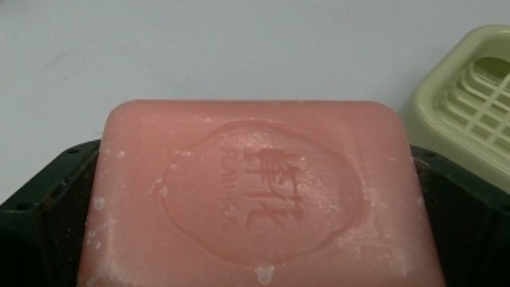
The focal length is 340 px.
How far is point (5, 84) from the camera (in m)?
0.204
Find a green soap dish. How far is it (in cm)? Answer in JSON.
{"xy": [475, 110], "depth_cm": 15.5}
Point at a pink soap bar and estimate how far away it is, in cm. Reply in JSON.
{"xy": [258, 221], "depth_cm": 7.0}
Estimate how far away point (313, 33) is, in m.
0.213
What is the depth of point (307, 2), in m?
0.230
